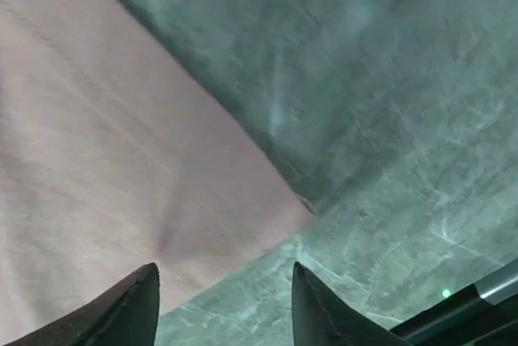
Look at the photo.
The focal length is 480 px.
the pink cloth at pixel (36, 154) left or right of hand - Left
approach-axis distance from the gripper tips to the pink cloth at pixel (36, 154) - 0.018 meters
